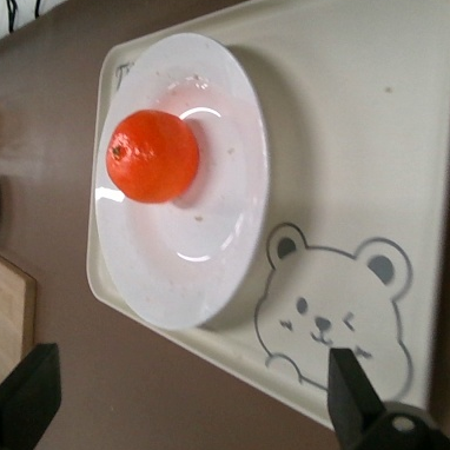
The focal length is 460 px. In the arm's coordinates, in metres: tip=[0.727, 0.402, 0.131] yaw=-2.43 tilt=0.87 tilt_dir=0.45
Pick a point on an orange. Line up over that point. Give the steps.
Orange: pixel (152, 149)
Spot straight below the gripper: (378, 312)
Error right in the picture ≈ -0.149 m
Error up in the picture ≈ 0.106 m
Picture right, in the arm's axes = (cos(yaw), sin(yaw)) = (cos(-2.43), sin(-2.43)) = (-0.757, -0.653)
Picture up, in the arm's axes = (-sin(yaw), cos(yaw)) = (0.653, -0.757)
Move = error right × picture right + error up × picture up = -0.149 × (-0.757, -0.653) + 0.106 × (0.653, -0.757) = (0.182, 0.017) m
New position = tip + move = (0.727, 0.402) + (0.182, 0.017) = (0.909, 0.419) m
Length of the move = √(0.182² + 0.017²) = 0.183 m
Lined up already (within 0.02 m)? 0.183 ≥ 0.02, so no
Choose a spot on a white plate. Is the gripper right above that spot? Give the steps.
White plate: pixel (179, 255)
Spot straight below the gripper: (378, 312)
Error right in the picture ≈ -0.178 m
Error up in the picture ≈ 0.026 m
Picture right, in the arm's axes = (cos(yaw), sin(yaw)) = (cos(-2.43), sin(-2.43)) = (-0.757, -0.653)
Picture up, in the arm's axes = (-sin(yaw), cos(yaw)) = (0.653, -0.757)
Move = error right × picture right + error up × picture up = -0.178 × (-0.757, -0.653) + 0.026 × (0.653, -0.757) = (0.152, 0.097) m
New position = tip + move = (0.727, 0.402) + (0.152, 0.097) = (0.879, 0.499) m
Length of the move = √(0.152² + 0.097²) = 0.180 m
Lined up (within 0.02 m)? 0.180 ≥ 0.02, so no
